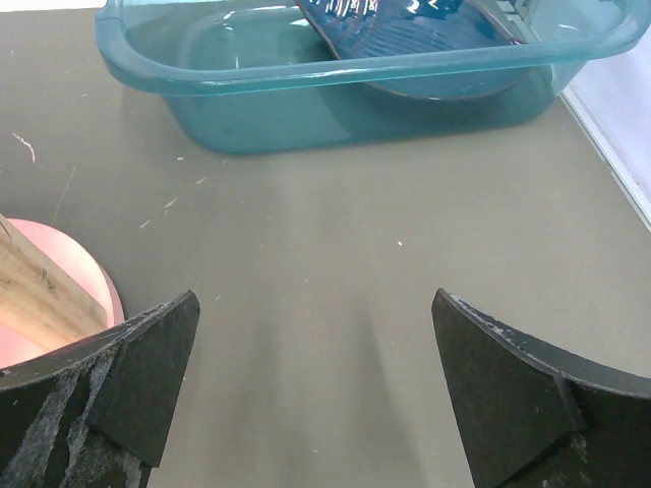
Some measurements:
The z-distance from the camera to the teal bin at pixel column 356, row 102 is 0.26 m.
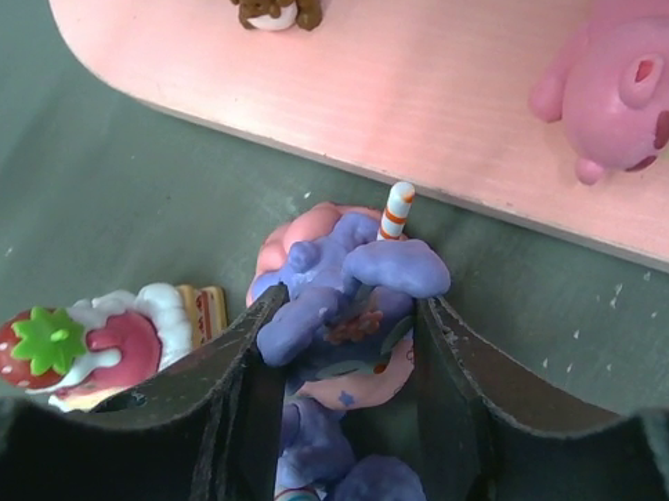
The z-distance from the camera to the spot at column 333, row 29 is 0.17 m.
